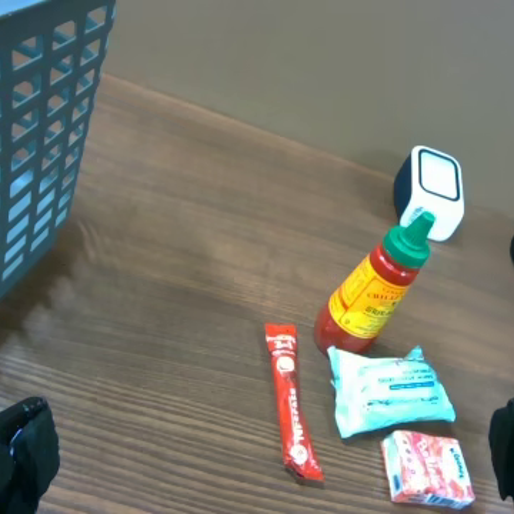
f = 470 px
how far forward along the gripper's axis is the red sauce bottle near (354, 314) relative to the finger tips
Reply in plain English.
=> Roughly 30.1 cm.
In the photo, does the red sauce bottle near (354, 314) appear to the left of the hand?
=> No
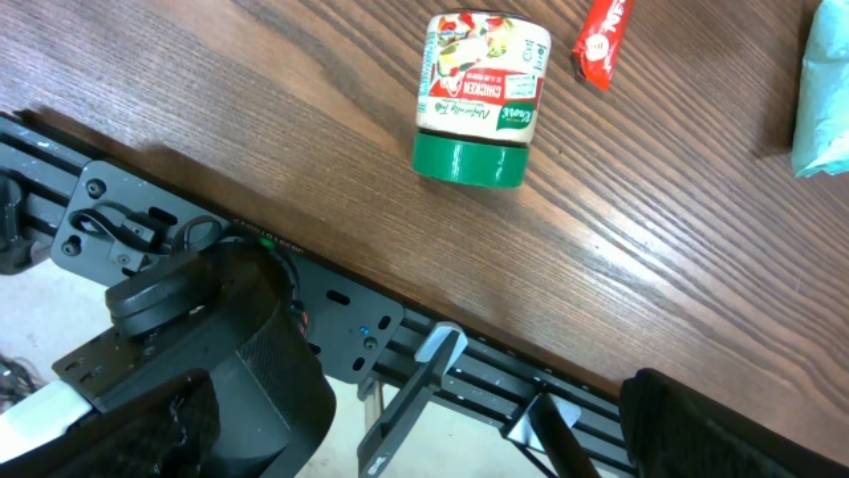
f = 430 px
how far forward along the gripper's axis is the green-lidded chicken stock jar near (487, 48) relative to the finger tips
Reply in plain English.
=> Roughly 15.6 cm.
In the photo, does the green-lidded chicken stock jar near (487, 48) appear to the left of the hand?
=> No
